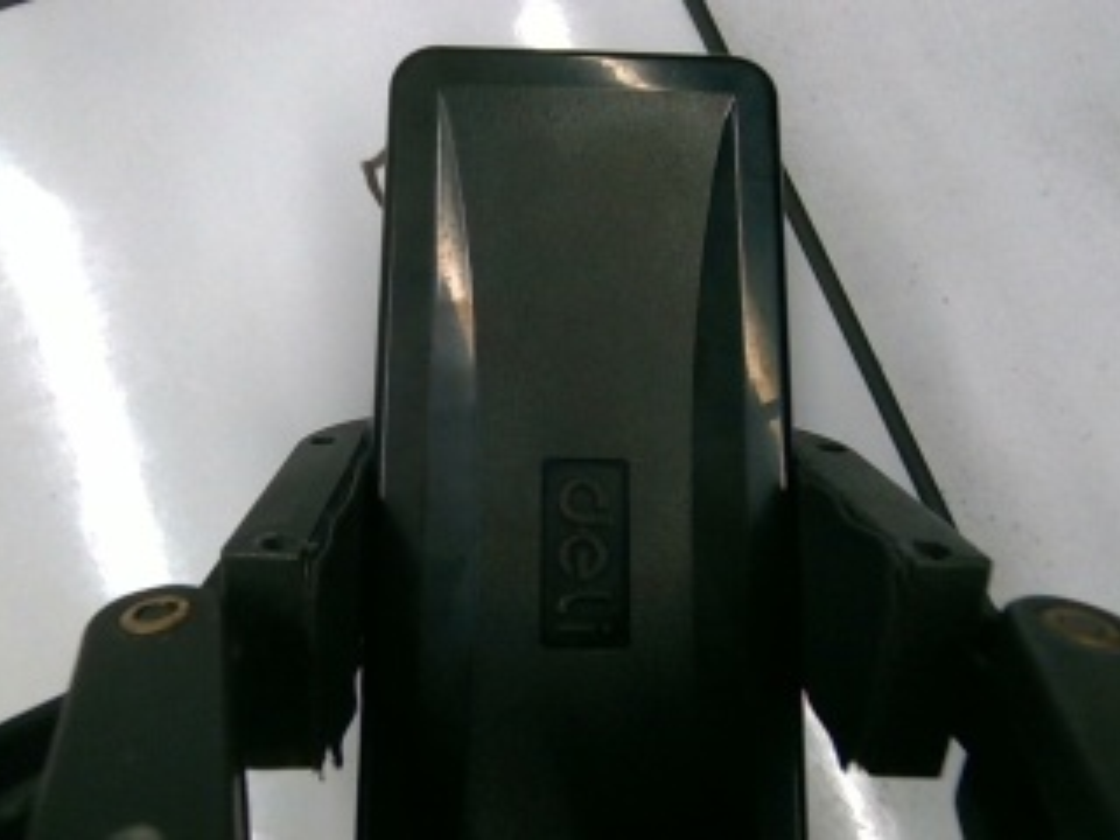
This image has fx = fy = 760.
**Question:** Depth reading at the small embossed logo? No need to be exact. Reply in plain English.
**Answer:** 3 inches.

